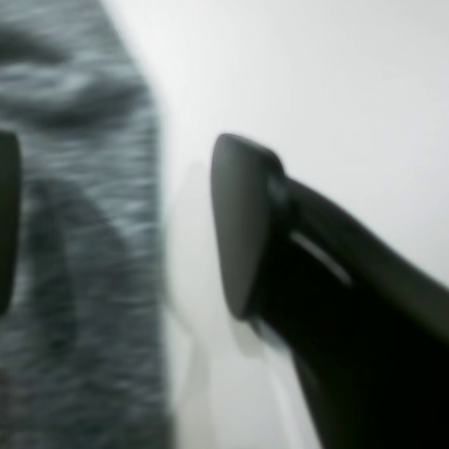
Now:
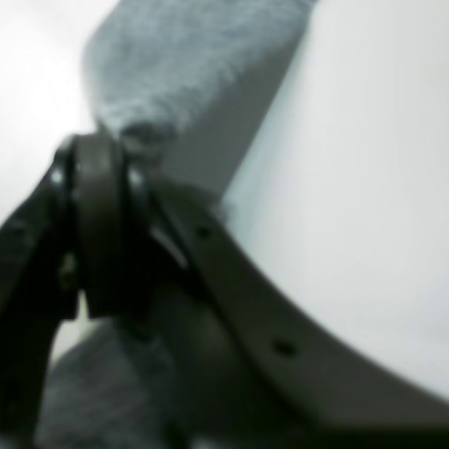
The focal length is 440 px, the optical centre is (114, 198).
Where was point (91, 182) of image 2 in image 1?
moved
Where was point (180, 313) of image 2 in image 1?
on the gripper
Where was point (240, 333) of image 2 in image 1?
on the gripper
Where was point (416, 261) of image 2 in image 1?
[210, 240]
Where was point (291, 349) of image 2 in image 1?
on the gripper
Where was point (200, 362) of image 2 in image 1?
on the gripper
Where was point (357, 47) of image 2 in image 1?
out of view
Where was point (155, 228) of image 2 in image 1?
on the gripper
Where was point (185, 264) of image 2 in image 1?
on the gripper
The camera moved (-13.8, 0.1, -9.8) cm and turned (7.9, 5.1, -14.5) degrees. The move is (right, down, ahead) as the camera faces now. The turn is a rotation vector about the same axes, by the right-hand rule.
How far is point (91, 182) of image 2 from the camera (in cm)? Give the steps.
Same point in image 1: it moved, so can't triangulate
Depth: about 9.7 cm
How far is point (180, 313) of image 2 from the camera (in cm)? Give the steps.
Same point in image 1: it moves with the camera, so can't triangulate
Depth: about 8.1 cm
